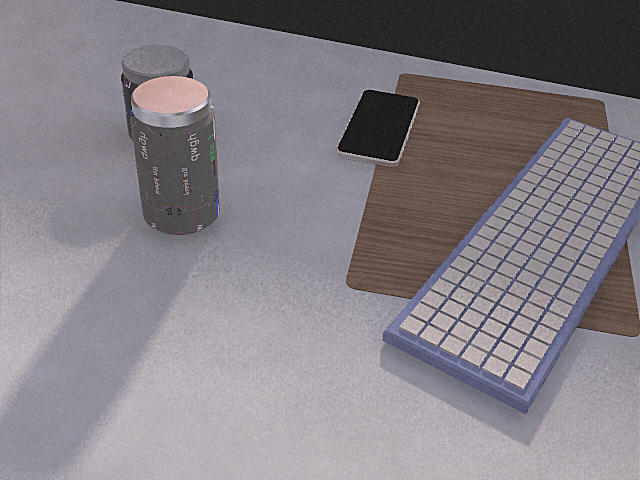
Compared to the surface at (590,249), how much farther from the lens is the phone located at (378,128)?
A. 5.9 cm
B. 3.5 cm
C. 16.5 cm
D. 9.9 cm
C
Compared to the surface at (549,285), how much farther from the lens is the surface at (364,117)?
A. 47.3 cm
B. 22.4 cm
B
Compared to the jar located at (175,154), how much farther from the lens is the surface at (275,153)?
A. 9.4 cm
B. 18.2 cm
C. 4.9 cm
B
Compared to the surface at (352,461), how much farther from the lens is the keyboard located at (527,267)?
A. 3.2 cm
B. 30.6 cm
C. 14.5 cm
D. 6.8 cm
C
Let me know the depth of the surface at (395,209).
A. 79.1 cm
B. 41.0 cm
A
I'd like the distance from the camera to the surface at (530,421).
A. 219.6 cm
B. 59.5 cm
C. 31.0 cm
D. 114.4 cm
B
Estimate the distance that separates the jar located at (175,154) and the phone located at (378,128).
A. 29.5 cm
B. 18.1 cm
A
